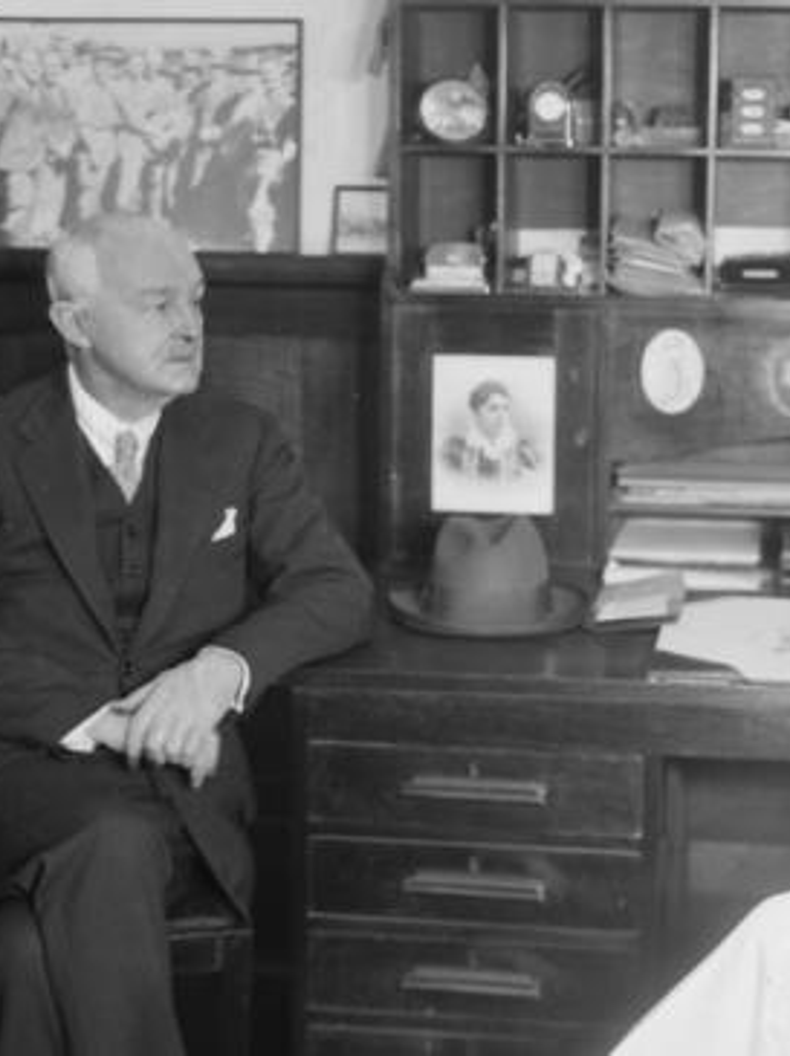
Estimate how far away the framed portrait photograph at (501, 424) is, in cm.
357.2
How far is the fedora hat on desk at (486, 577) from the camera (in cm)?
315.6
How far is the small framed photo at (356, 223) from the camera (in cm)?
380.9
